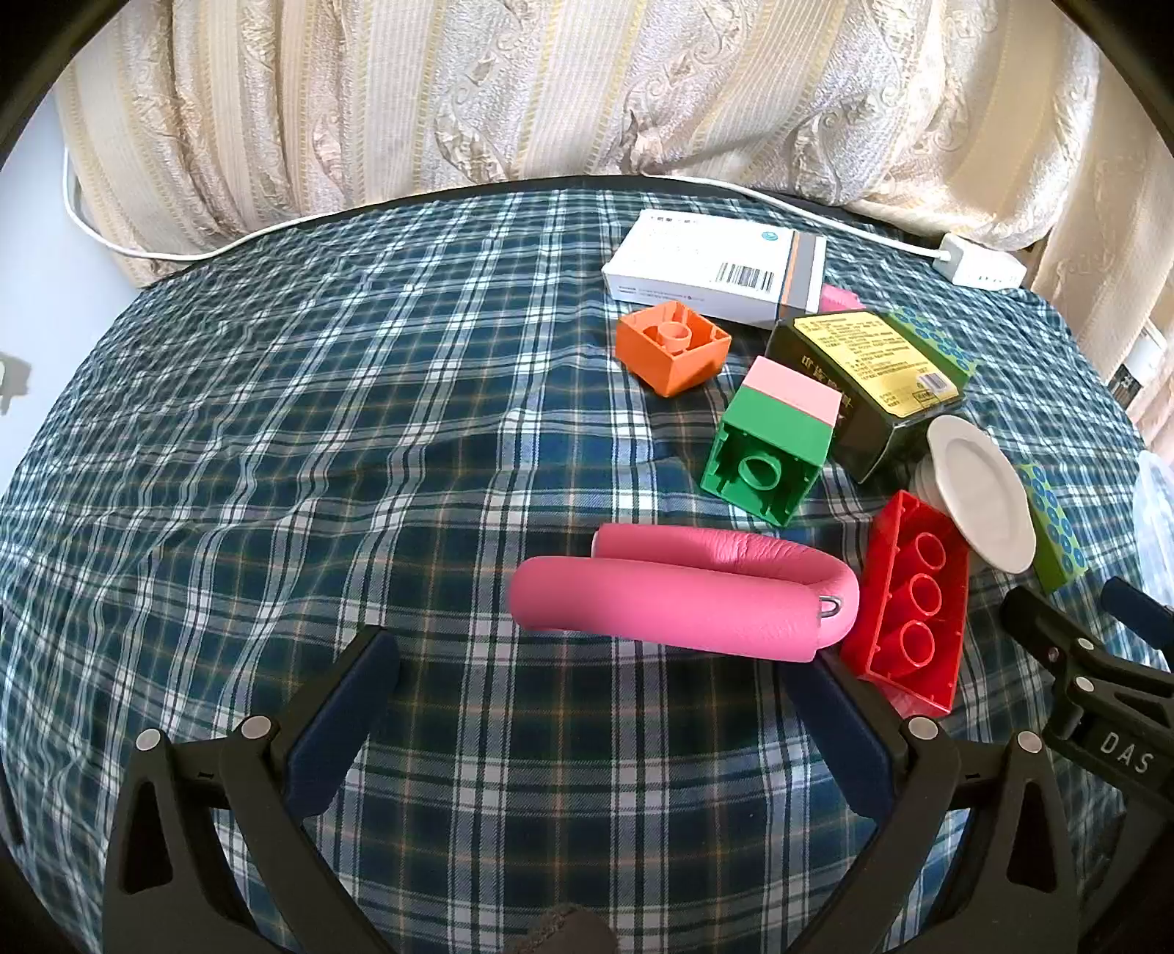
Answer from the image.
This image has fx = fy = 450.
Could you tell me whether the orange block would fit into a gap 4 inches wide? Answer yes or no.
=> Yes.
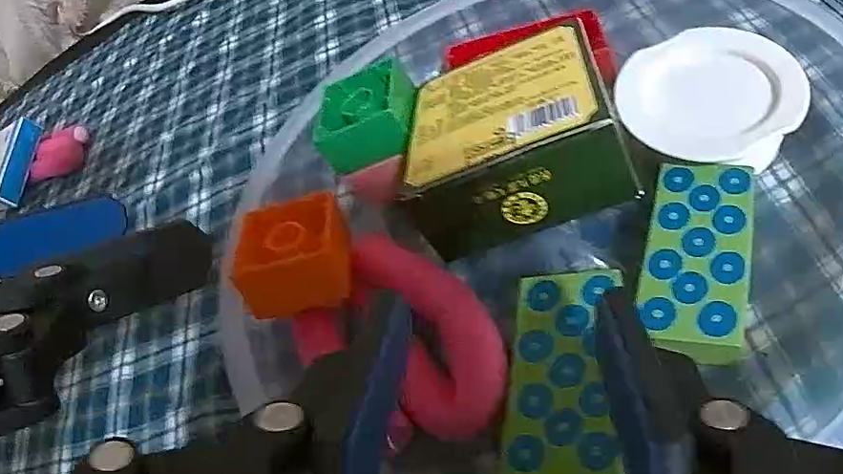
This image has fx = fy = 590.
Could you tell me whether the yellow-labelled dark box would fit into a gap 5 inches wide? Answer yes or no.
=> Yes.
